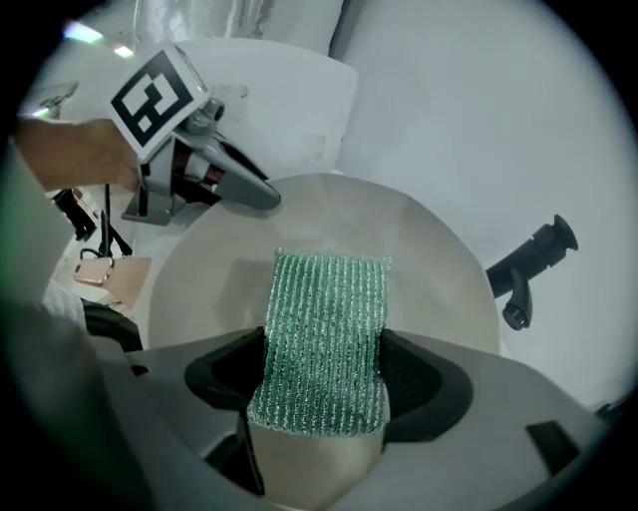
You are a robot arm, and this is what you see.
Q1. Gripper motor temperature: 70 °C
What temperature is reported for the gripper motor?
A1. 70 °C

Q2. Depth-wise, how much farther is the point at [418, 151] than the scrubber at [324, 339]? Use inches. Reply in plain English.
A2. 5.3 inches more distance.

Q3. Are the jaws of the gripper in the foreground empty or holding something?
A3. Holding something

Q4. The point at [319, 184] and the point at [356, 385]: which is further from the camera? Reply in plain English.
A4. The point at [319, 184], it's more distant.

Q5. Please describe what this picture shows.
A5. A gripper holds a green, glittery scrubbing pad in front of a round, pale surface, while a hand at the left holds another gripper bearing a black-and-white marker.

